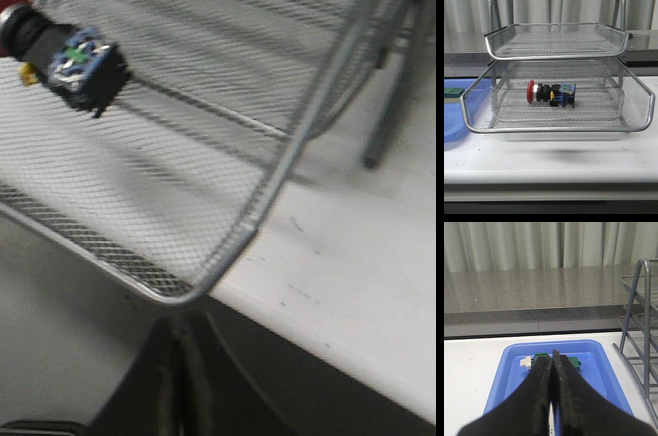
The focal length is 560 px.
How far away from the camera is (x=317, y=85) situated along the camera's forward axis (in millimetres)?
245

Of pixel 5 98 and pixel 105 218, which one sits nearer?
pixel 105 218

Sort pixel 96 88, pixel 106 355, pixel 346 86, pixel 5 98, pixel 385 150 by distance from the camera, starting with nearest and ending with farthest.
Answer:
pixel 96 88, pixel 346 86, pixel 385 150, pixel 5 98, pixel 106 355

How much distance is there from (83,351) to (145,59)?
0.796 meters

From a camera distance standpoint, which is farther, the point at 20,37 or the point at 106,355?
the point at 106,355

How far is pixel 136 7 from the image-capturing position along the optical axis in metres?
0.430

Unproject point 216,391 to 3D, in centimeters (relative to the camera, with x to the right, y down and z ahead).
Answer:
(0.0, 2.5, 8.2)

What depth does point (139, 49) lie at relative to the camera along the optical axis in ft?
1.356

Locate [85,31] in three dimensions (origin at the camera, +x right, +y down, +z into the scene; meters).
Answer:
(-0.066, -0.092, 0.274)

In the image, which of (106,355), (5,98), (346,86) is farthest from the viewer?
(106,355)

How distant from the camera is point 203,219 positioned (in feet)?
1.179

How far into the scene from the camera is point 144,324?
1.088 metres

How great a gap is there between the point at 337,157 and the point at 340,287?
8.5 centimetres

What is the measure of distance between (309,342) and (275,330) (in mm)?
21

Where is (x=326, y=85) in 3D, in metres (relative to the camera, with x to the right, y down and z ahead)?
(0.045, -0.056, 0.241)

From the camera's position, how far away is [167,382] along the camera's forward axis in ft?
0.277

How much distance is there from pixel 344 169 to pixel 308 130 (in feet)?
0.451

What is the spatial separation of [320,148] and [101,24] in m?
0.199

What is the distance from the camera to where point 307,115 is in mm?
235

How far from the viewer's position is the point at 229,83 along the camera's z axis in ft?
1.289

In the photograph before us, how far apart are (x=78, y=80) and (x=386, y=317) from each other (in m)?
0.208

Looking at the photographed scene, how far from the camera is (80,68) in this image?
0.880ft

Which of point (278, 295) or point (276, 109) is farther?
point (276, 109)
